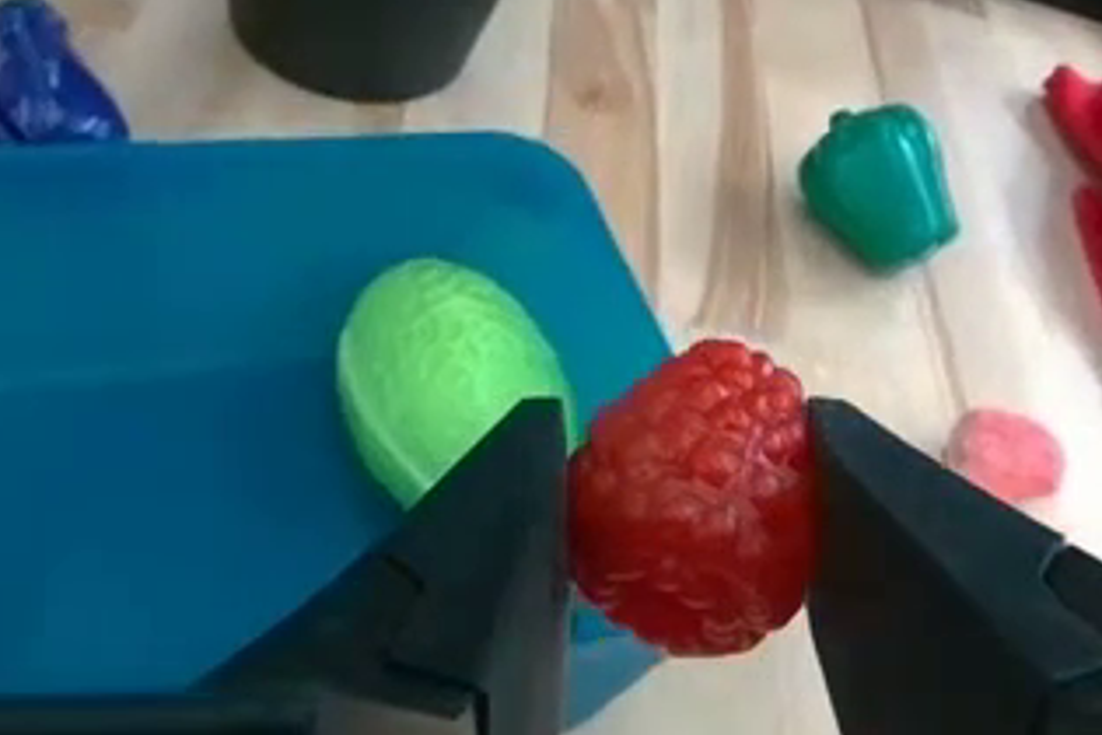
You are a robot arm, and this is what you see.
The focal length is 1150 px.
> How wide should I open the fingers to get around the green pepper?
About 0.046 m
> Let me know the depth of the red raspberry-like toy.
About 0.095 m
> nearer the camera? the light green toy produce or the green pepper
The light green toy produce
